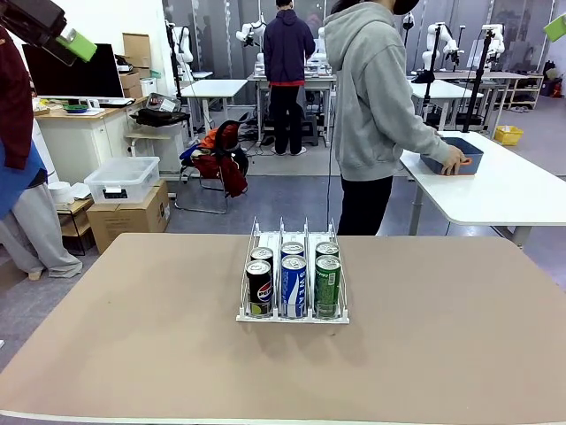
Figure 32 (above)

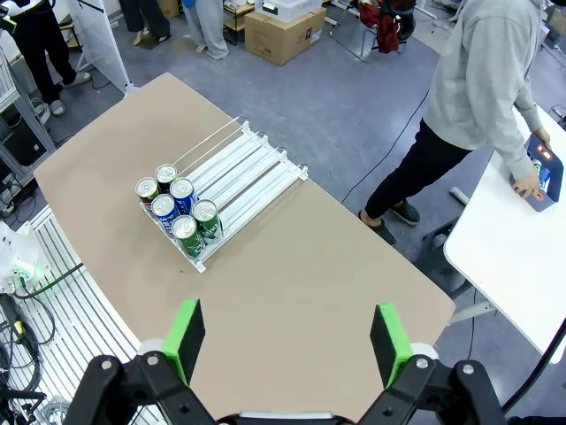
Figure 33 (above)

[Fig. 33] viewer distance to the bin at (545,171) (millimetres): 876
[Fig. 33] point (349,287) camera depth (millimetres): 730
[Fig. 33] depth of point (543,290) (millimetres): 739
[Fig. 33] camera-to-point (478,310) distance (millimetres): 950
